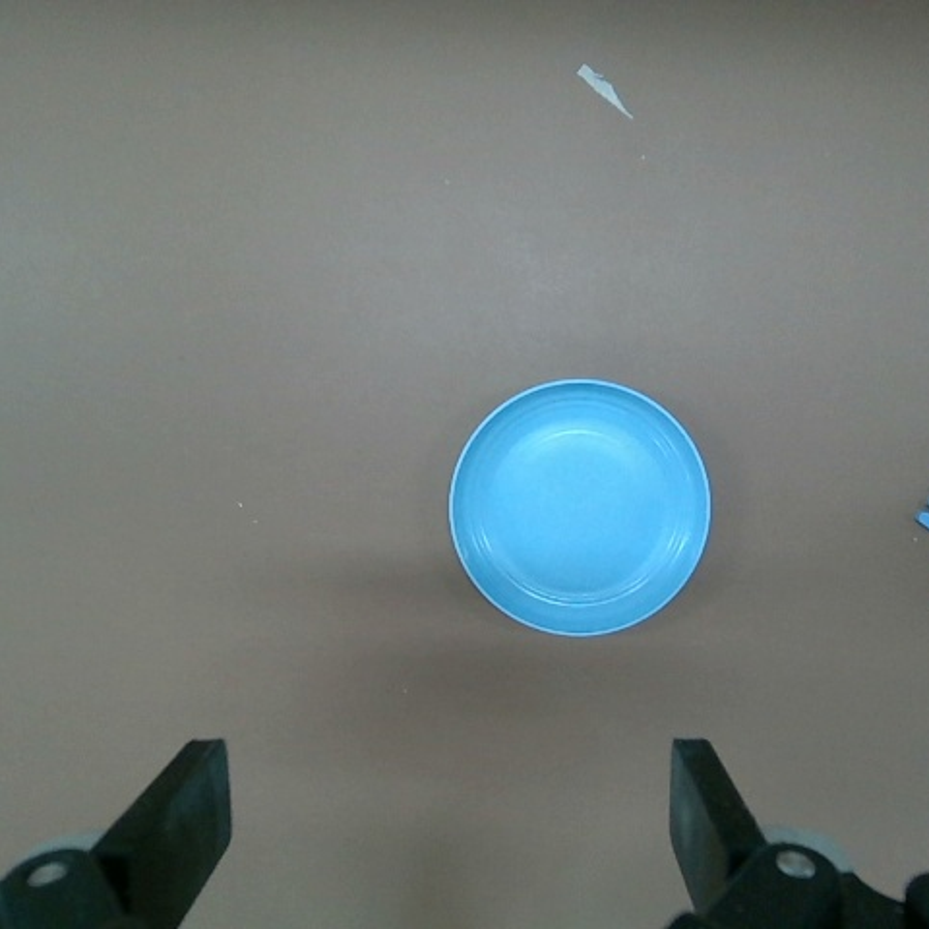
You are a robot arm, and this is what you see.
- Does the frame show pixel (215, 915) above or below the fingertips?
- Pixel (215, 915) appears below the fingertips in the frame.
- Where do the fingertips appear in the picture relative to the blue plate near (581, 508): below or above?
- The fingertips appear below the blue plate near (581, 508) in the picture.
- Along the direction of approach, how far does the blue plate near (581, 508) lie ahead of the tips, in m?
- Approximately 0.424 metres.
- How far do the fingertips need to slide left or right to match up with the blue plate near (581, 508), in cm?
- Just about 7.4 centimetres right.
